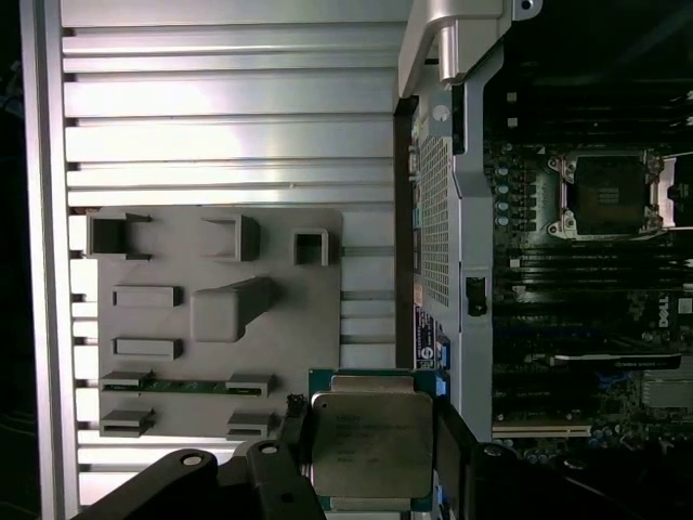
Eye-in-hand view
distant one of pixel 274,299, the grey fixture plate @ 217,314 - Pixel 274,299
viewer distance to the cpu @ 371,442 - 14.8 cm
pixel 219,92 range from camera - 38.0 cm
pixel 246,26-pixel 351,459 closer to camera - Pixel 351,459
